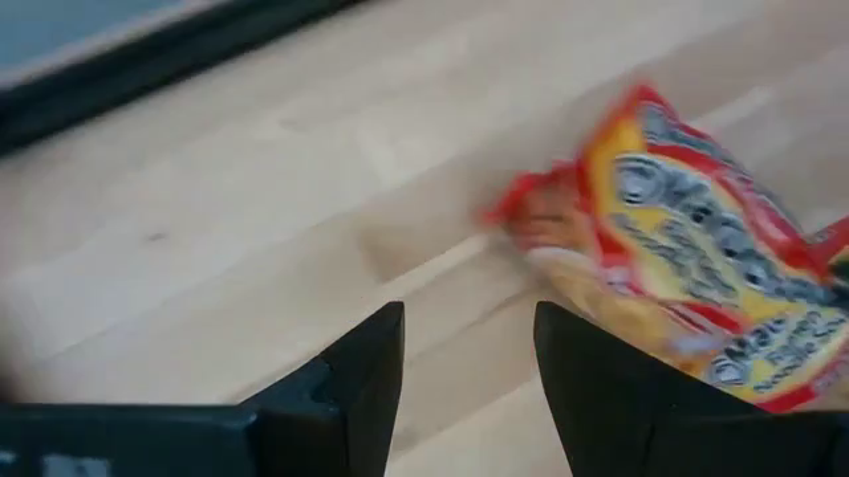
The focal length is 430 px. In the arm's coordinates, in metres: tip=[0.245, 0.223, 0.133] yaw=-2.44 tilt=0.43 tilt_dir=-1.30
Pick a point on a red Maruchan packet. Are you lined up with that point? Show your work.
Red Maruchan packet: at (670, 249)
Spot straight below the gripper: (401, 287)
Offset right in the image ≈ 0.087 m
Offset up in the image ≈ 0.019 m
Image right, in the arm's axes = (cos(yaw), sin(yaw)) = (cos(-2.44), sin(-2.44)) = (-0.764, -0.645)
Image up, in the arm's axes = (-sin(yaw), cos(yaw)) = (0.645, -0.764)
Move = offset right × image right + offset up × image up = 0.087 × (-0.764, -0.645) + 0.019 × (0.645, -0.764) = (-0.054, -0.071) m
Goal = tip + move = (0.245, 0.223) + (-0.054, -0.071) = (0.191, 0.152) m
Distance to move = √((-0.054)² + (-0.071)²) = 0.089 m
Lined up (within 0.02 m)? 0.089 ≥ 0.02, so no
